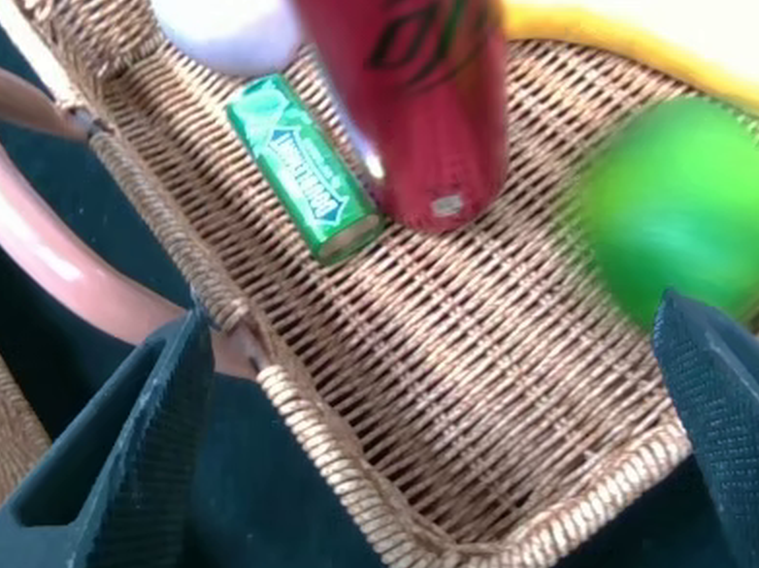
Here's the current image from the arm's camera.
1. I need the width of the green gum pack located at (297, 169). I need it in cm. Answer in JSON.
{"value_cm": 2.6}
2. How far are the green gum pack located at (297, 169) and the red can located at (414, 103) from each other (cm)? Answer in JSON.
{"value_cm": 7.4}
